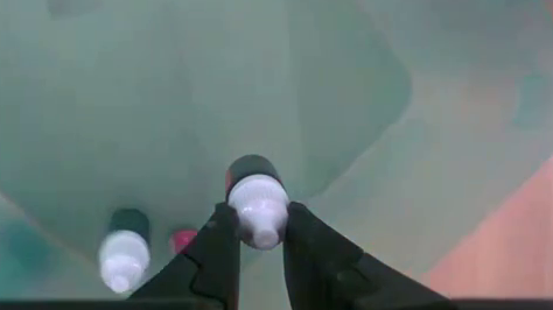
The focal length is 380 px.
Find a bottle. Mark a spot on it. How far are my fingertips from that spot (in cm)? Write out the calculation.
Where the fingertips would meet: pixel (260, 228), depth: about 10.9 cm
Bottle: pixel (125, 245), depth: about 13.9 cm
Ahead = object depth - fingertip depth = 13.9 - 10.9 = 3.0 cm
Right of the fingertips: about -4.7 cm
Down from the fingertips: about 1.1 cm
Straight-line distance = sqrt(ahead^2 + right^2 + down^2) = sqrt(3.0^2 + (-4.7)^2 + 1.1^2) = 5.7 cm
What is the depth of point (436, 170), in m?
0.20
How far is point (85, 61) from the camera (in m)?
0.15
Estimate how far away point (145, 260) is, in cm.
14.0
